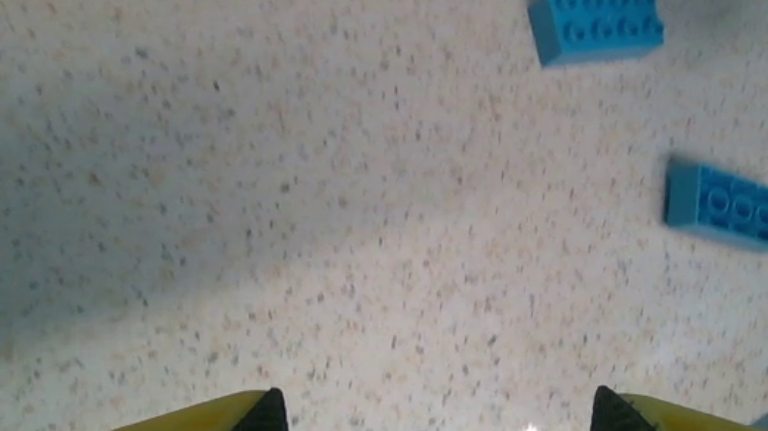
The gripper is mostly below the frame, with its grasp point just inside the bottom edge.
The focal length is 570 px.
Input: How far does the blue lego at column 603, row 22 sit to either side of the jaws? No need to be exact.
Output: right by 8 cm
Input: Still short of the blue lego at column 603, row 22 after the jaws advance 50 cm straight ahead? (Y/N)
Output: N
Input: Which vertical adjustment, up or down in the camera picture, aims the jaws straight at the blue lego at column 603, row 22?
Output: up
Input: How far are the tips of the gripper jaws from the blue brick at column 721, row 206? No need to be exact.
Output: 24 cm
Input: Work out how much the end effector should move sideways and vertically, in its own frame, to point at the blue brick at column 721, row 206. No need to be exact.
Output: right by 14 cm, down by 5 cm
